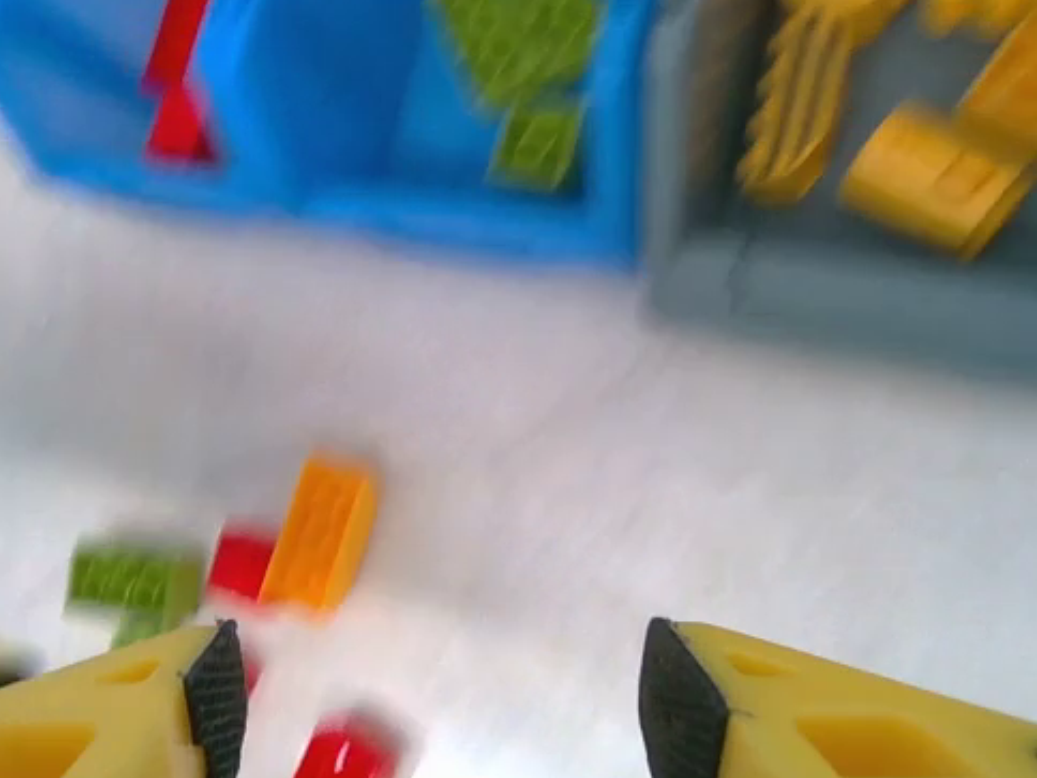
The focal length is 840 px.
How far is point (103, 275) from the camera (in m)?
0.465
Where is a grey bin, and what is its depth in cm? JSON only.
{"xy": [810, 273], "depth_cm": 25.2}
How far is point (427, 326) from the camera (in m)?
0.374
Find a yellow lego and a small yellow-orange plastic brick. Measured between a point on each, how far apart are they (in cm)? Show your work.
Yellow lego: at (920, 176), depth ≈ 27.3 cm
Small yellow-orange plastic brick: at (331, 519), depth ≈ 35.3 cm
Gap across the image ≈ 23.9 cm
Depth gap = 35.3 − 27.3 = 8.0 cm
Total distance = √(gap across the image² + depth gap²) = √(23.9² + 8.0²) = 25.2 cm
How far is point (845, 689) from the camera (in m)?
0.072
